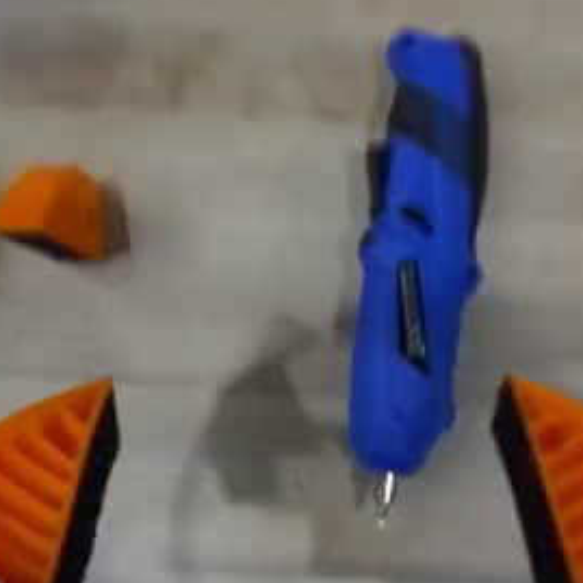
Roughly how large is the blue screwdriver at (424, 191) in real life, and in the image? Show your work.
Actual size: about 19.5 cm
Opposite edges: (403, 475), (437, 36)
Size in the image = sqrt((437 - 403)^2 + (475 - 36)^2) = 440 px
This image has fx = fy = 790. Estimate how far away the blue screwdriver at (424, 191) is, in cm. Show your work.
Distance from the camera = focal length * actual size / size in the image = 790 * 19.5 / 440 = 35.0 cm
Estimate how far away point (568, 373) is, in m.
0.380
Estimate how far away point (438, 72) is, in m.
0.350
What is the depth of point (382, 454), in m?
0.342
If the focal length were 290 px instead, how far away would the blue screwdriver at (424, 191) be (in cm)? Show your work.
Distance from the camera = focal length * actual size / size in the image = 290 * 19.5 / 440 = 12.9 cm
